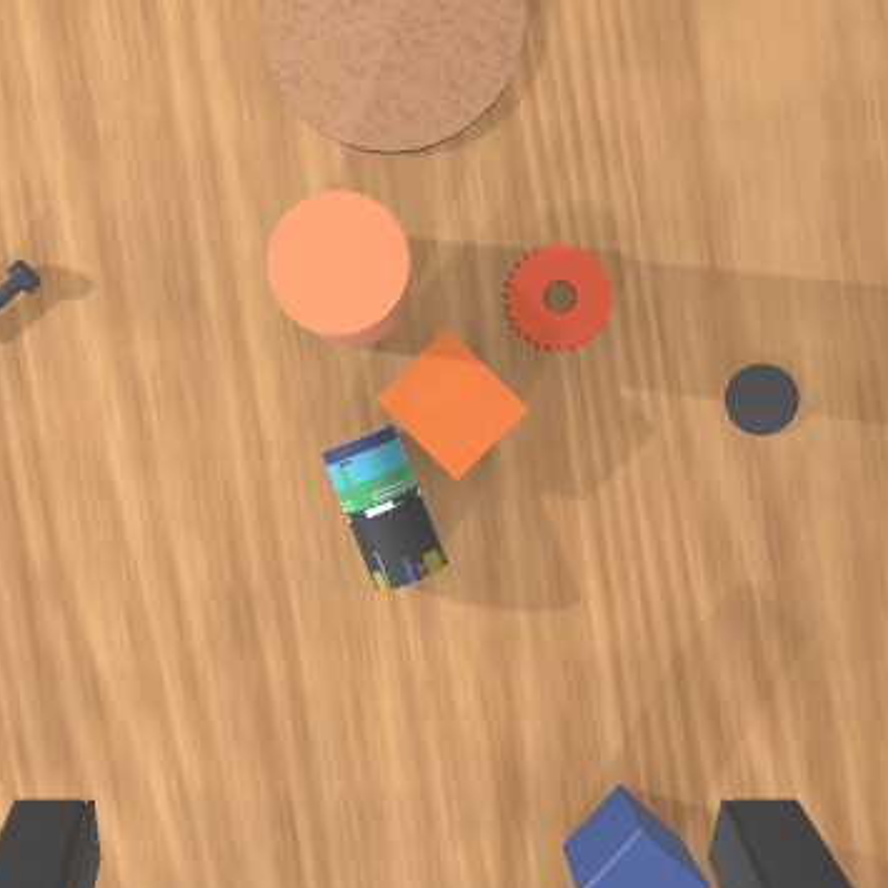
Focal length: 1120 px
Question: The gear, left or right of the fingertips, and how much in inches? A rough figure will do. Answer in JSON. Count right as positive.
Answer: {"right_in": 3}

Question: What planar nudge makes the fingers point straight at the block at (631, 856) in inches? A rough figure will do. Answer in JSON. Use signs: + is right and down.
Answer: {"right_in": 3, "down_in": 7}

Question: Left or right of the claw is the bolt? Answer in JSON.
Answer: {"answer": "left"}

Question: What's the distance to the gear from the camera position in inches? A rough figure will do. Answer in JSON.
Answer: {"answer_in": 15}

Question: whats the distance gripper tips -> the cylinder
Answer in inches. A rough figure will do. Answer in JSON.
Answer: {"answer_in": 8}

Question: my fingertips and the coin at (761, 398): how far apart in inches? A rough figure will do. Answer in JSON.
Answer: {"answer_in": 11}

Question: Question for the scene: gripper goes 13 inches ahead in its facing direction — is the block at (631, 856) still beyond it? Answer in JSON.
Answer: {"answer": false}

